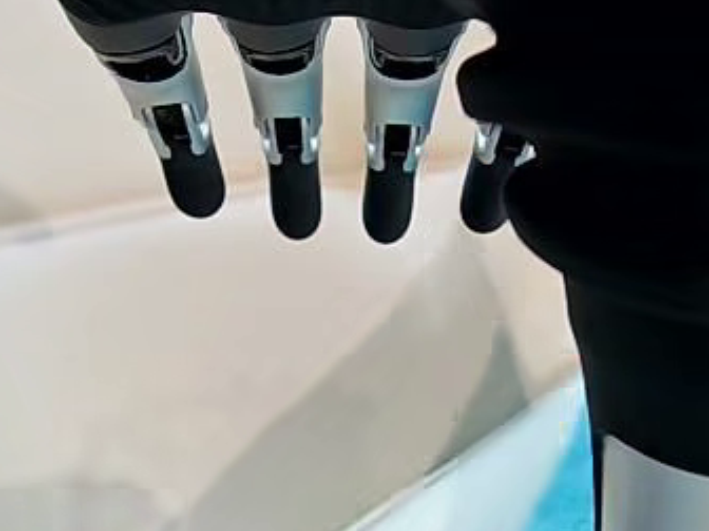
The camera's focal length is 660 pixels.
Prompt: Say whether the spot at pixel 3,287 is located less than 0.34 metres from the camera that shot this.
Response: Yes.

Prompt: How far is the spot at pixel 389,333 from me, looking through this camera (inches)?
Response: 14.3 inches.

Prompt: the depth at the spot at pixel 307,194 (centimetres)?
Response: 19.9 centimetres.

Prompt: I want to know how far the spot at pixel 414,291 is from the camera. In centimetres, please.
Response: 38.6 centimetres.

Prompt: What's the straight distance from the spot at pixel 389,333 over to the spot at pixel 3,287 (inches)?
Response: 7.6 inches.

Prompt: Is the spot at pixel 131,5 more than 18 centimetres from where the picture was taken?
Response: No.

